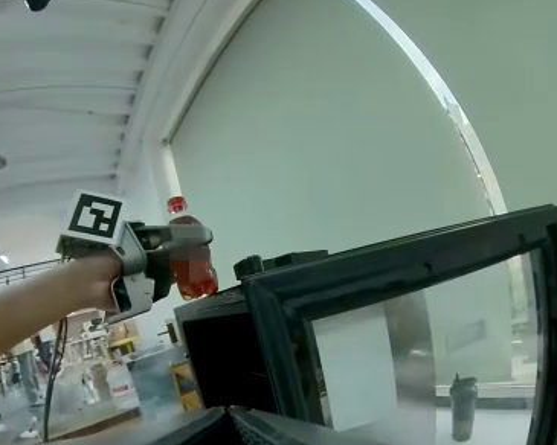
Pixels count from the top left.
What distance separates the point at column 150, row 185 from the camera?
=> 194.5 cm
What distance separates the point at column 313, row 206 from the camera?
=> 109.3 cm
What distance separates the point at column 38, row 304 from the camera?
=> 15.8 cm
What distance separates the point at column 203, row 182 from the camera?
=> 171.6 cm
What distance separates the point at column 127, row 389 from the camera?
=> 159.8 cm
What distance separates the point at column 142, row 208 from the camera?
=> 213.6 cm
